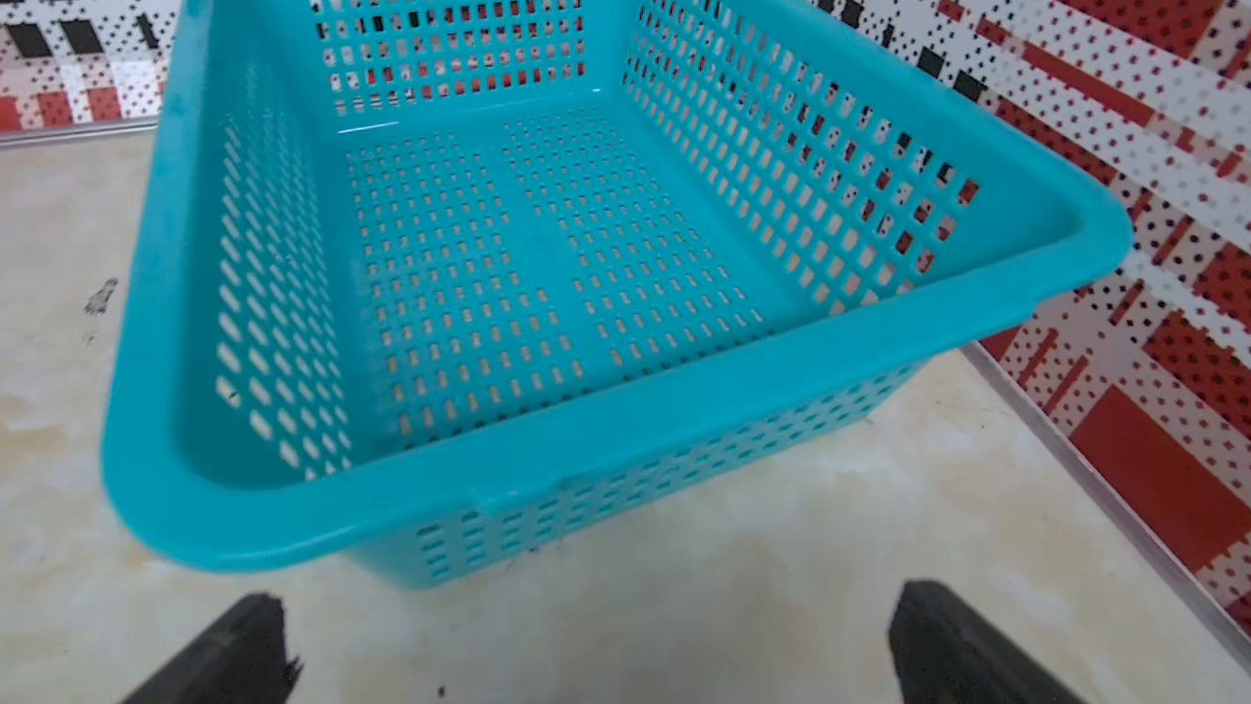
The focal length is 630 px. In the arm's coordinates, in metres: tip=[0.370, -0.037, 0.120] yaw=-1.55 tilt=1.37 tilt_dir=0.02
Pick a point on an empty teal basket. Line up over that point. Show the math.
Empty teal basket: pixel (358, 508)
Where the gripper would land: below the image
Gap right in the image ≈ -0.041 m
Gap up in the image ≈ 0.024 m
Image right, in the arm's axes = (cos(yaw), sin(yaw)) = (cos(-1.55), sin(-1.55)) = (0.021, -1.000)
Image up, in the arm's axes = (-sin(yaw), cos(yaw)) = (1.000, 0.021)
Move = gap right × image right + gap up × image up = -0.041 × (0.021, -1.000) + 0.024 × (1.000, 0.021) = (0.023, 0.042) m
Goal = tip + move = (0.370, -0.037) + (0.023, 0.042) = (0.393, 0.005) m
Distance to move = √(0.023² + 0.042²) = 0.048 m
Lined up before the move (within 0.02 m)? 0.048 ≥ 0.02, so no
